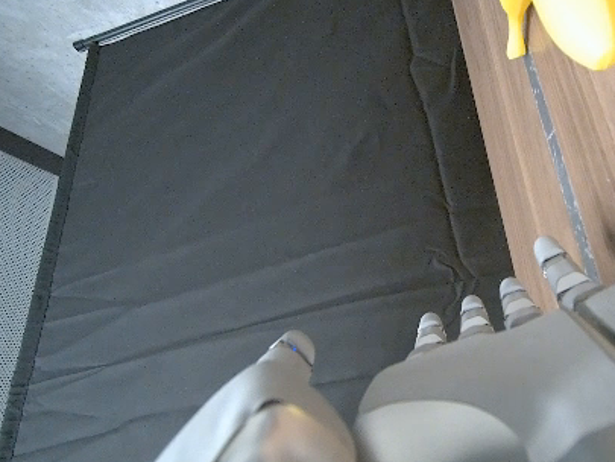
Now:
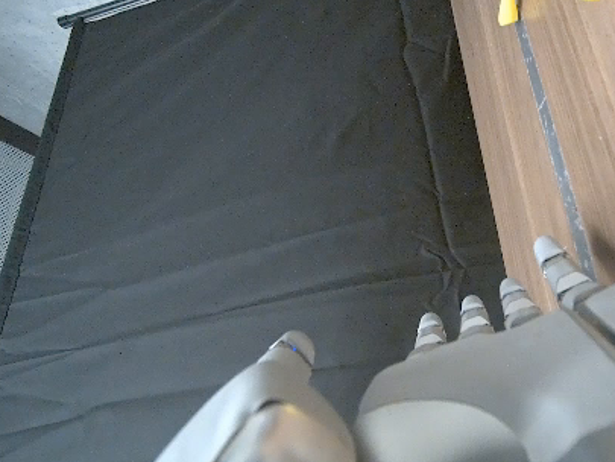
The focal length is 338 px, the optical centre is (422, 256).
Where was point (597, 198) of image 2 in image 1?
[606, 233]
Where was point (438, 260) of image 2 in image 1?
[450, 271]
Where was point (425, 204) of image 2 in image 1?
[436, 216]
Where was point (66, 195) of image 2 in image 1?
[90, 216]
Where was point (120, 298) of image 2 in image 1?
[147, 315]
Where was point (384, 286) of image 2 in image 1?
[399, 298]
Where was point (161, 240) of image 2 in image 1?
[183, 258]
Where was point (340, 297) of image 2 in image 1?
[357, 309]
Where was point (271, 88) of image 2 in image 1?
[282, 106]
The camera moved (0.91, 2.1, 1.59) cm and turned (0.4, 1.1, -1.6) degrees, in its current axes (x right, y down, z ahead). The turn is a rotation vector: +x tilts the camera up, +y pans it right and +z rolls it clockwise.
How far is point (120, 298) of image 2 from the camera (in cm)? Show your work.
In image 1: (147, 315)
Lens distortion: small
With the camera's turn undone = (147, 315) rotated by (-0.4, -1.1, 1.6) degrees = (134, 310)
Shift in x = 134 - 120 = 14 px
Pixels from centre = 134 - 422 = -288 px
Depth = (focal length * move right - pixels from centre * move ahead) / shift = (338 * 0.91 - (-288) * 1.59) / 14 = (307.58 - (-457.92)) / 14 = 765.5 / 14 = 54.7 cm
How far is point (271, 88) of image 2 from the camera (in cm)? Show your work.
In image 1: (282, 106)
Lens distortion: small, but non-square pixels can throw off triangulation
Estimated depth ≈ 64.9 cm
